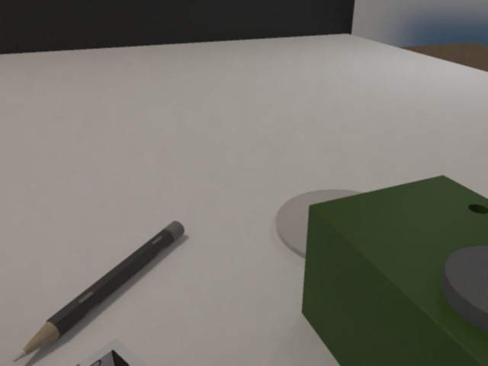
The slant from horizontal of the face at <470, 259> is 0 degrees.
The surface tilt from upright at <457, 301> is 0 degrees.
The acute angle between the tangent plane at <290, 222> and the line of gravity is 90 degrees.
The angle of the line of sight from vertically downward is 63 degrees.
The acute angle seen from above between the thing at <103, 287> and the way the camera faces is 29 degrees.
